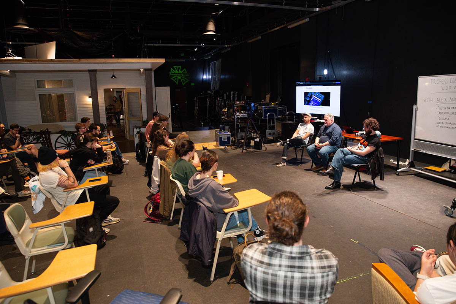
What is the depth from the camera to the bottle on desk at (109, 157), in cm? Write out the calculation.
Edge pixels: (108, 149), (110, 164)
Physical size parallel to the image plane ≈ 29.8 cm
Size in the image = √((110 − 108)² + (164 − 149)²) = 15 px
Focal length ≈ 300 px
Distance = focal length × physical size / size in the image = 300 × 29.8 / 15 = 596.0 cm
